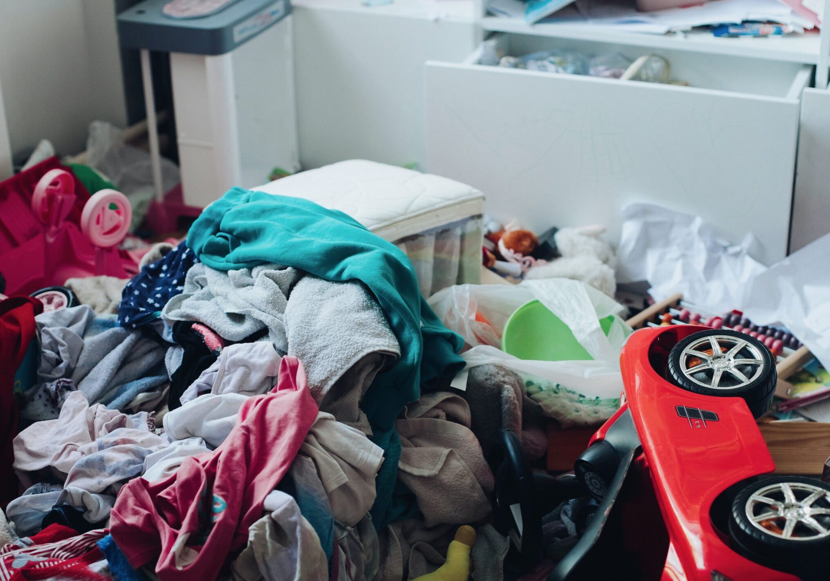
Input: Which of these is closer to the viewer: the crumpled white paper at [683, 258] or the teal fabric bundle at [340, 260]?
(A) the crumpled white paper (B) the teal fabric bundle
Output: (B) the teal fabric bundle
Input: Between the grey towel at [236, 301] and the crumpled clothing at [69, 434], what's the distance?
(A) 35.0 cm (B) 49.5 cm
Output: (A) 35.0 cm
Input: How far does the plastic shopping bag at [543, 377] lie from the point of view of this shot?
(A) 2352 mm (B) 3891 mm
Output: (A) 2352 mm
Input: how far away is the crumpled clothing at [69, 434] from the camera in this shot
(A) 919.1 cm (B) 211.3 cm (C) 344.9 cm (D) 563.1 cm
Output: (B) 211.3 cm
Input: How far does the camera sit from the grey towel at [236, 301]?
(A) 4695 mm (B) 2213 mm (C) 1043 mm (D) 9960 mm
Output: (B) 2213 mm
